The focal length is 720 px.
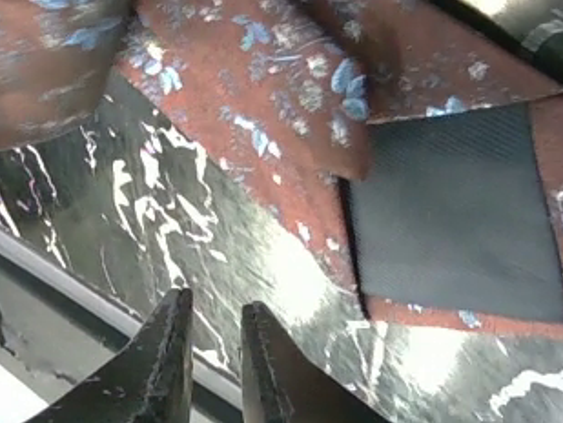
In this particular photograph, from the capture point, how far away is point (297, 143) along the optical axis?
0.515 feet

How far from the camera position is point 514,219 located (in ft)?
0.47

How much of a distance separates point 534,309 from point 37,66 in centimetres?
12.2

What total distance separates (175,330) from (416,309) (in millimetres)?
70

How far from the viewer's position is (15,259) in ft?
1.21

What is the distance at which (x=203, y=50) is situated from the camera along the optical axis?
6.39 inches

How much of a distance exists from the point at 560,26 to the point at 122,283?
8.24 inches

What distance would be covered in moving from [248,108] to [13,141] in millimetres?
66

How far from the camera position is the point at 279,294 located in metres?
0.22

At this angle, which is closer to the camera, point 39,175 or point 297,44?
point 297,44

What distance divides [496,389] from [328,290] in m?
0.05

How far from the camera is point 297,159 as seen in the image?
16.2cm

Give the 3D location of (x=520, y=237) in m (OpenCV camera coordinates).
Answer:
(0.046, 0.005, 0.144)

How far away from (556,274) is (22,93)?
12.6 cm

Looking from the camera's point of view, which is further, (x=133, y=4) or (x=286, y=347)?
(x=133, y=4)

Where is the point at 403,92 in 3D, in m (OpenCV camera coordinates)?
(0.023, -0.023, 0.141)

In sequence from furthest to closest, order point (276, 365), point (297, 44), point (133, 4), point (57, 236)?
point (57, 236)
point (133, 4)
point (297, 44)
point (276, 365)

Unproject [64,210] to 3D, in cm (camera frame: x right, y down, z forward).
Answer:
(-8.9, 0.0, 28.5)

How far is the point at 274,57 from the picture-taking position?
0.488ft

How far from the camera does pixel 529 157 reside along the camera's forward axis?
13.5 cm

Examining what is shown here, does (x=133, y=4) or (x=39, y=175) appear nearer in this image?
(x=133, y=4)

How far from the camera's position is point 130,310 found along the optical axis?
302 millimetres

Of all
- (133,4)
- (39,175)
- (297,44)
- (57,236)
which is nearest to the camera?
(297,44)
